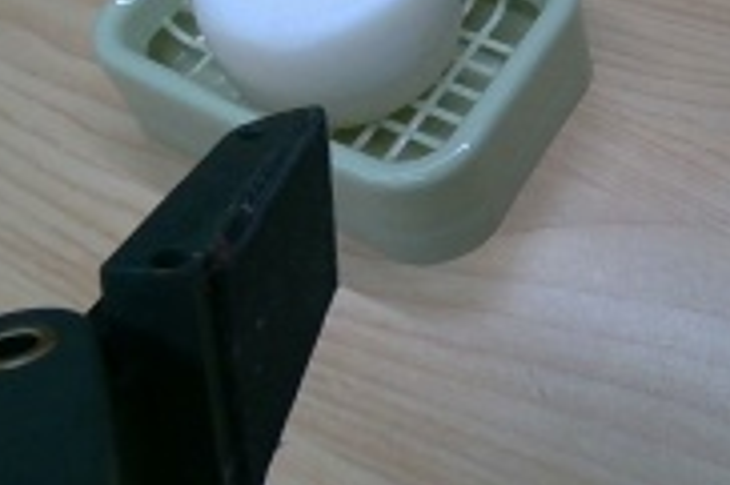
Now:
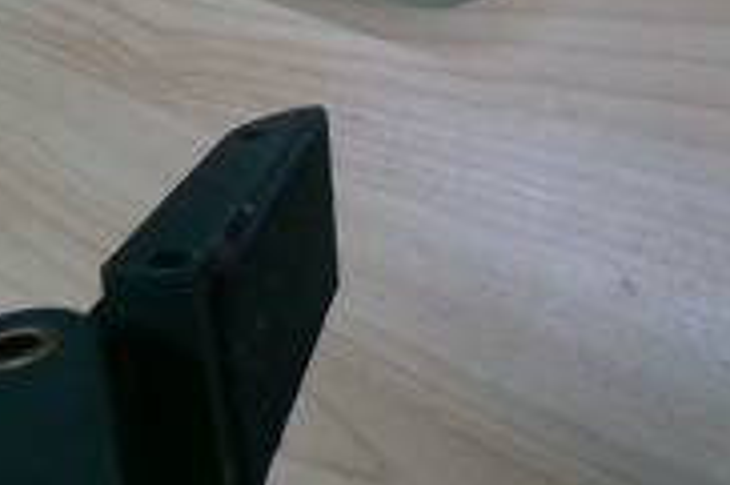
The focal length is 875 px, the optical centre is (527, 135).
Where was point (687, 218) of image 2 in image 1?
out of view
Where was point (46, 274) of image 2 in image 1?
out of view
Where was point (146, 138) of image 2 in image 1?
hidden
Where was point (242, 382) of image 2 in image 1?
on the gripper
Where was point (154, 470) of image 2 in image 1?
on the gripper
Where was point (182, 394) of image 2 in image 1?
on the gripper
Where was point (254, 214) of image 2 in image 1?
on the gripper
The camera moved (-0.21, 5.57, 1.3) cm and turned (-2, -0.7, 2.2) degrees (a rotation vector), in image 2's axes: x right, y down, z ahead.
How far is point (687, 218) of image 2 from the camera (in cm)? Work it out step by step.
In image 1: out of view, so can't triangulate
Estimated depth ~ 16.7 cm
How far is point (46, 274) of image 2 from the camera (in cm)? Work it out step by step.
In image 1: out of view, so can't triangulate
Estimated depth ~ 18.1 cm
